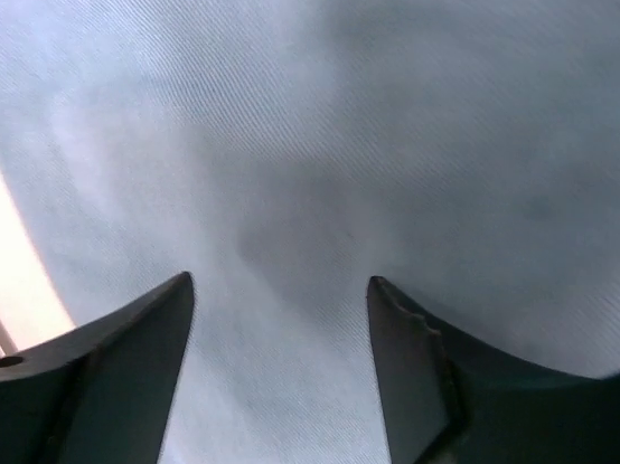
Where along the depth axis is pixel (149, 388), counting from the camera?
Around 106 millimeters
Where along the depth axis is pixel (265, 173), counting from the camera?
Around 153 millimeters
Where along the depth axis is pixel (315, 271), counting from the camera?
Around 165 millimeters
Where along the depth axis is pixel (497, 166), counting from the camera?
Around 128 millimeters
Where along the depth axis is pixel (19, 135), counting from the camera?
Around 189 millimeters
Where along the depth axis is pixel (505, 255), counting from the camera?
Around 139 millimeters
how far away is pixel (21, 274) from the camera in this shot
Around 237 millimeters
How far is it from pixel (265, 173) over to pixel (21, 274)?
Around 173 millimeters
